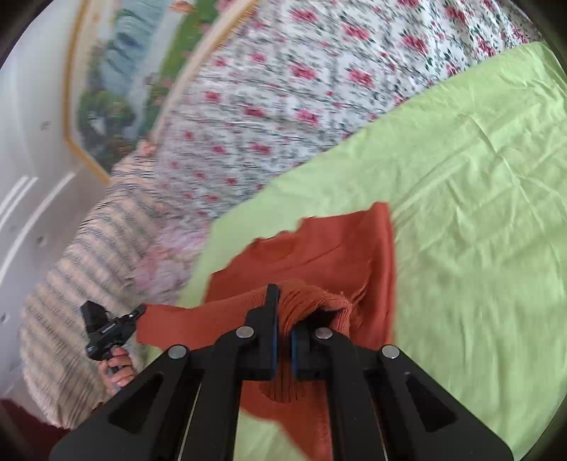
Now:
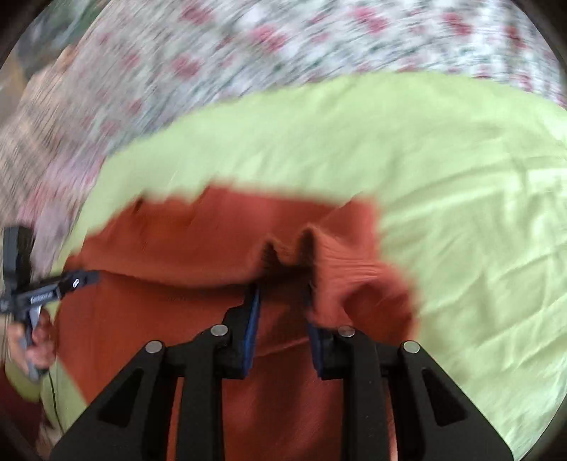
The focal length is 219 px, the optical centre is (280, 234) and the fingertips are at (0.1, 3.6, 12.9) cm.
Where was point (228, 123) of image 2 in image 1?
[303, 180]
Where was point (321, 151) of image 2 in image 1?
[361, 184]
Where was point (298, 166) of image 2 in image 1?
[350, 197]
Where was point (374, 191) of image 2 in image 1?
[390, 196]
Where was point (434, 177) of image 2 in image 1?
[423, 173]
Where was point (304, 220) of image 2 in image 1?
[353, 227]
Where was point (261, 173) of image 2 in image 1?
[331, 207]
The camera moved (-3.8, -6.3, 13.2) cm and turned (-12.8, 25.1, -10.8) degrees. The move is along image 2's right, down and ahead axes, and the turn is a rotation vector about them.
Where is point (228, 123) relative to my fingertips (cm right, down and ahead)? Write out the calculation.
Match in image 1: (303, 180)
Lens distortion: too large to triangulate
Depth ≈ 27.7 cm
Right of the camera ≈ -7.3 cm
Down from the camera ≈ -15.8 cm
From the fingertips = (right, down, depth) − fingertips = (-7.3, -15.8, 27.7) − (0.1, 3.6, 12.9) = (-7.4, -19.4, 14.8) cm
If I closed now, would that point be between the fingertips? no
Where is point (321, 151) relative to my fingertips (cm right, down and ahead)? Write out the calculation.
Match in image 1: (361, 184)
Lens distortion: too large to triangulate
Depth ≈ 20.5 cm
Right of the camera ≈ 4.2 cm
Down from the camera ≈ -8.2 cm
From the fingertips = (right, down, depth) − fingertips = (4.2, -8.2, 20.5) − (0.1, 3.6, 12.9) = (4.1, -11.8, 7.6) cm
If I closed now, would that point be between the fingertips? no
